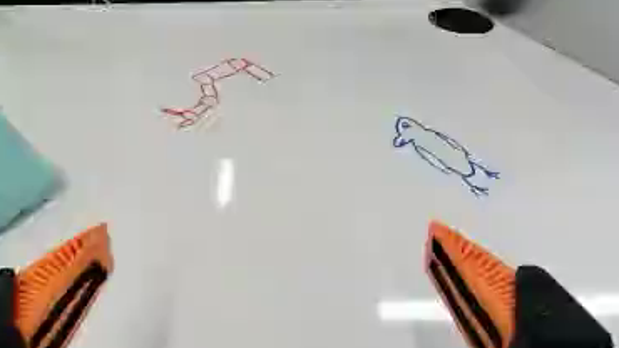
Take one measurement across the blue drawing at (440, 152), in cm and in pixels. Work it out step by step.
True size ≈ 8.5 cm
Endpoints: (395, 125), (477, 174)
Apparent size = √((477 − 395)² + (174 − 125)²) = 96 px
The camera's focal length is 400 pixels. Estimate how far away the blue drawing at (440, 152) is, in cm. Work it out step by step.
Depth = focal length × true size / apparent size = 400 × 8.5 / 96 = 35.4 cm
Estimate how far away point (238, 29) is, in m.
0.56
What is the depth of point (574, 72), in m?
0.47
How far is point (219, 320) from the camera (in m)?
0.24
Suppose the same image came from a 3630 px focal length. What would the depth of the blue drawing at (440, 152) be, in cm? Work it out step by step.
Depth = focal length × true size / apparent size = 3630 × 8.5 / 96 = 321.4 cm
